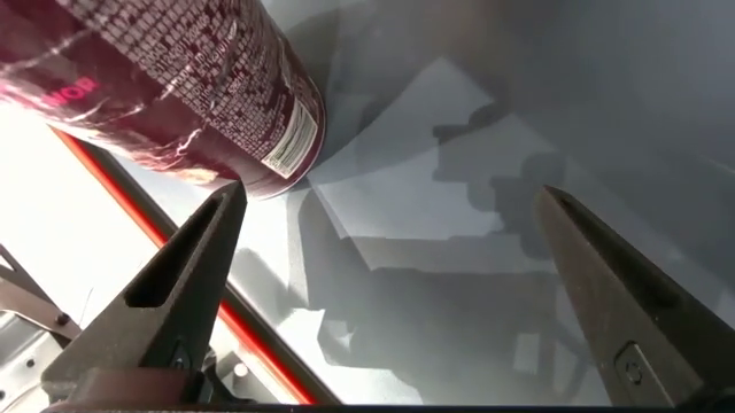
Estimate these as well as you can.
- Find the depth of the point at [358, 137]. Tell me briefly.
- Looks like 18.0 centimeters.
- I'd like to know the distance between the point at [476, 355] and the point at [420, 330]. Tell me briefly.
- roughly 2.5 centimeters
- Which object lies further away from the lens, the point at [399, 59] or the point at [543, 372]? Tell me briefly.
- The point at [399, 59] is further.
- What is the distance between the camera and the point at [485, 67]? Tell me briefly.
- Close to 18.0 centimeters.
- Given the point at [312, 49] and the point at [420, 330], return the one closer to the camera. Tell me briefly.
- It's the point at [420, 330].
